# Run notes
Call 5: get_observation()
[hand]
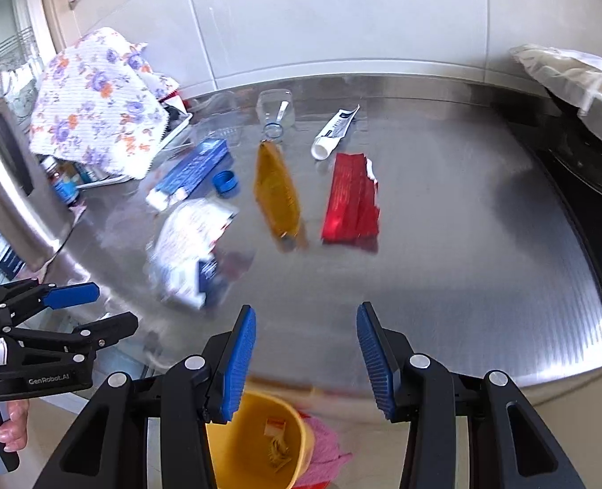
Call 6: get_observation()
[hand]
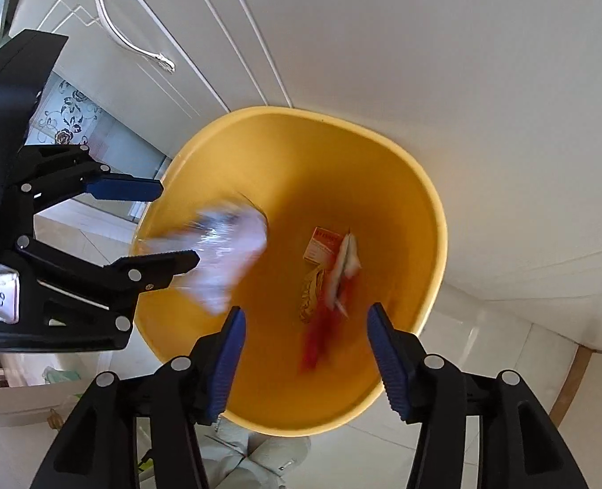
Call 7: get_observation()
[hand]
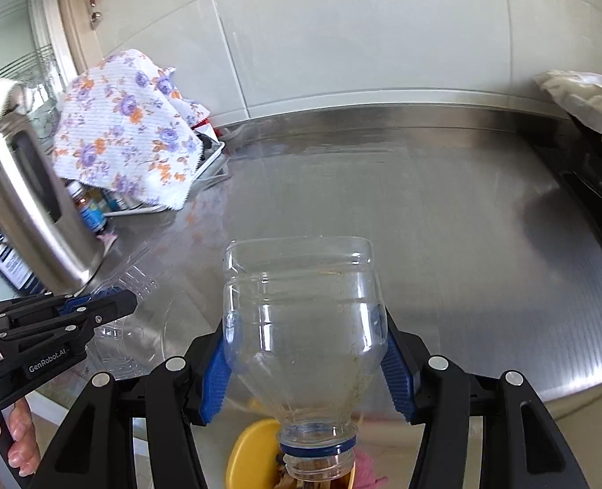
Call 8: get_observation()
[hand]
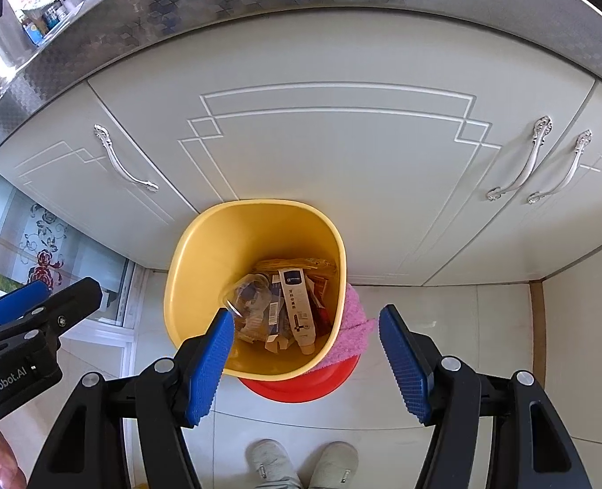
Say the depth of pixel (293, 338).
45.1 cm.
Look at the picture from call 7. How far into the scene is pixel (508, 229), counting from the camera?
25.0 cm.
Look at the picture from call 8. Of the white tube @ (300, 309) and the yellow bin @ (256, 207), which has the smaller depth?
The yellow bin.
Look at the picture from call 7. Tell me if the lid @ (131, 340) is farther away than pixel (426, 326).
Yes.
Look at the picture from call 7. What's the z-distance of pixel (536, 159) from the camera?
33.8 cm.
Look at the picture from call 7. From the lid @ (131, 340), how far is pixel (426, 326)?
30.9 cm.
